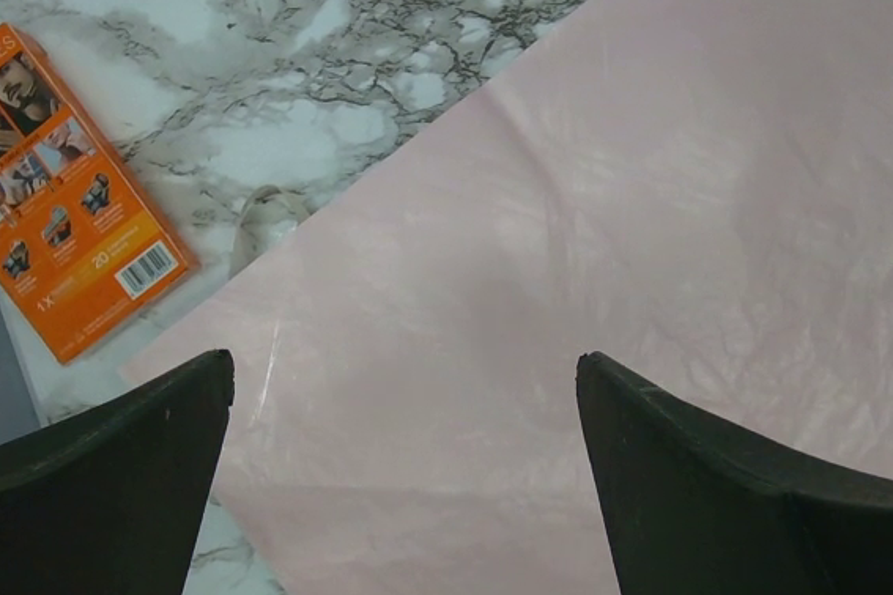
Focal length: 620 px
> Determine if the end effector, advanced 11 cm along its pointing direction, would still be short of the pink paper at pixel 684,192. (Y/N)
Y.
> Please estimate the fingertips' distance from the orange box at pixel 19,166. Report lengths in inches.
Approximately 12.6 in.
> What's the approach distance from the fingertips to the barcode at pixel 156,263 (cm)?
Approximately 15.7 cm.
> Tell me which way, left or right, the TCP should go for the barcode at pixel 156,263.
Left.
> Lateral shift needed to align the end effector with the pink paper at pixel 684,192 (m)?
0.159 m to the right.
